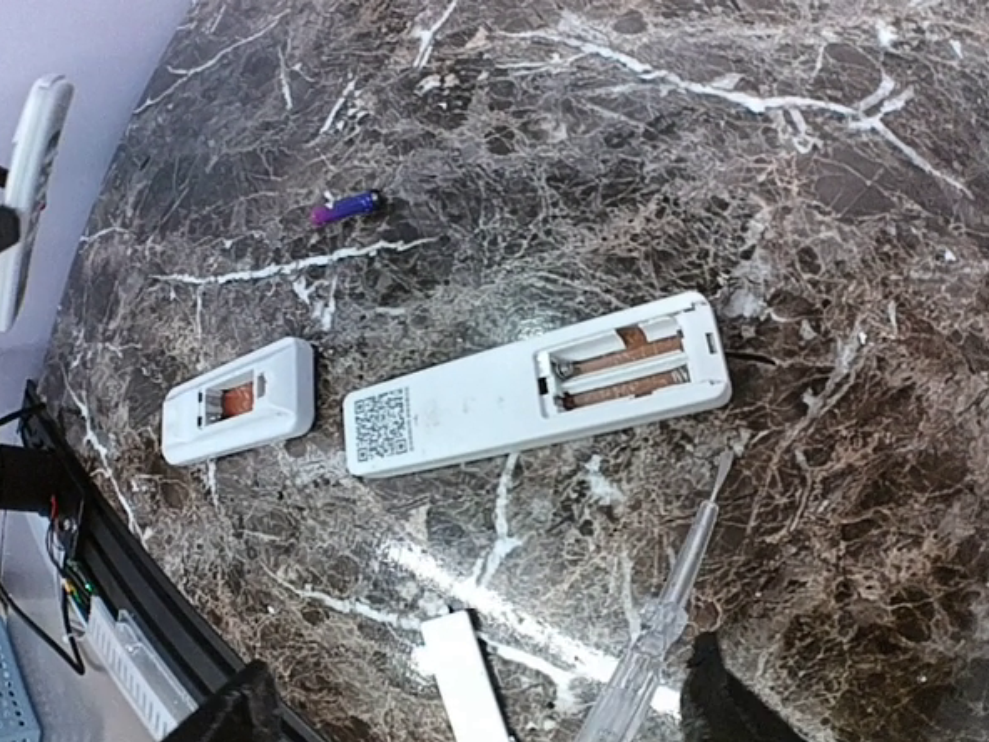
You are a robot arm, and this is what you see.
Input: To get the loose blue battery @ (346, 208) closer to the gripper, should someone slide it left or right in the camera image?
Output: right
Input: If this photo were flipped upside down, would the long white remote @ (493, 400) appear below the loose blue battery @ (346, 208)?
Output: no
Input: Moving the shorter remote @ (274, 386) which way, left or right, would make it less off-centre in the picture?
Output: right
Input: If the gripper must move toward the loose blue battery @ (346, 208), should it shift left or right in the camera image?
Output: left
Input: Which way, left or right, should a helper shove the shorter remote @ (274, 386), as seen by the camera, so the gap between it and the gripper shrinks?
Output: right
